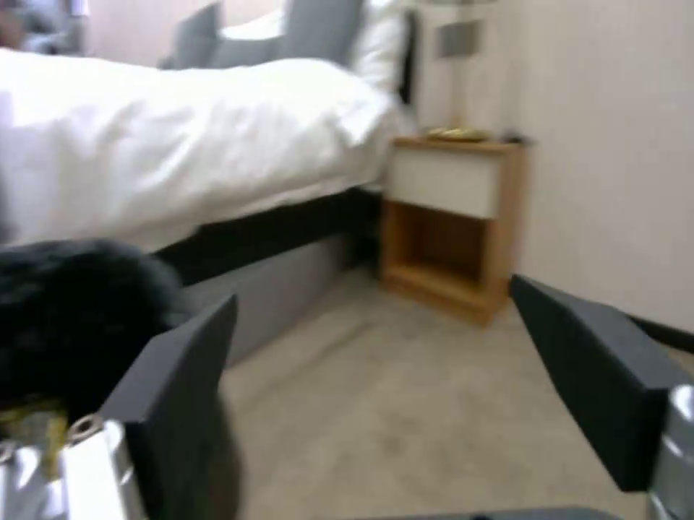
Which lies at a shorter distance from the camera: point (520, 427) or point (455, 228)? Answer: Point (520, 427)
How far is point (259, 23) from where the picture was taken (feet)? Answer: 5.5 feet
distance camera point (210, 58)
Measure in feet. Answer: 5.4 feet
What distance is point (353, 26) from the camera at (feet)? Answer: 4.3 feet
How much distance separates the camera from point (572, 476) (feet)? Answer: 2.2 feet
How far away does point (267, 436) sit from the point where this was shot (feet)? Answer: 2.4 feet
